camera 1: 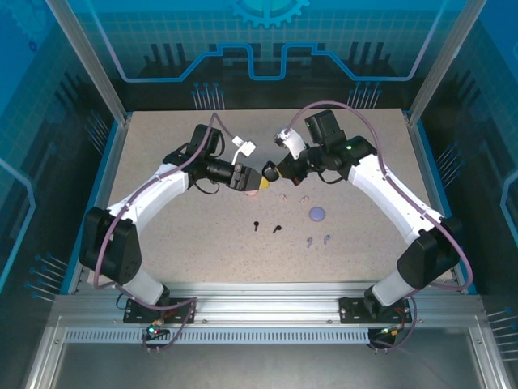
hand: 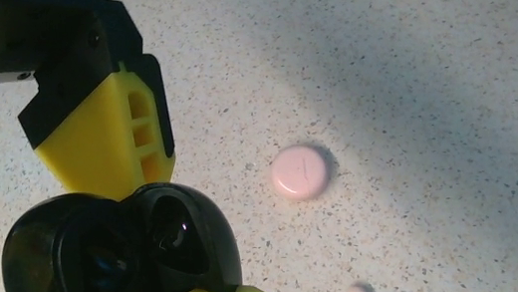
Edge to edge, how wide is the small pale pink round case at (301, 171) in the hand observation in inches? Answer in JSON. {"result_in": 1.9}
